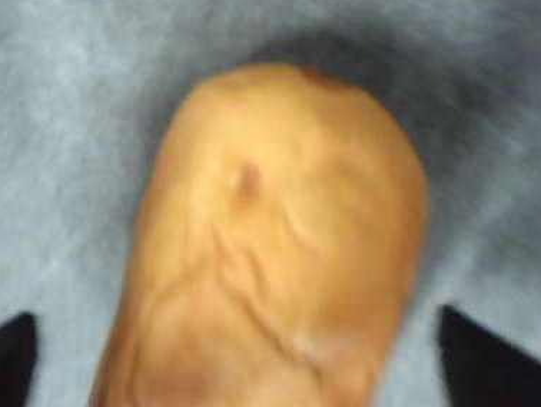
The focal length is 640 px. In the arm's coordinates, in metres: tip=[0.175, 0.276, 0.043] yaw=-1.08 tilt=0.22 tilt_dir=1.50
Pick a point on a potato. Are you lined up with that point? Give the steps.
Potato: at (279, 224)
Where the gripper would land: (241, 330)
Gap right in the image ≈ 0.009 m
Gap up in the image ≈ 0.029 m
Image right, in the arm's axes = (cos(yaw), sin(yaw)) = (cos(-1.08), sin(-1.08)) = (0.471, -0.882)
Image up, in the arm's axes = (-sin(yaw), cos(yaw)) = (0.882, 0.471)
Move = gap right × image right + gap up × image up = 0.009 × (0.471, -0.882) + 0.029 × (0.882, 0.471) = (0.030, 0.006) m
Goal = tip + move = (0.175, 0.276) + (0.030, 0.006) = (0.205, 0.282) m
Distance to move = √(0.030² + 0.006²) = 0.031 m
Lined up (within 0.02 m)? 0.031 ≥ 0.02, so no
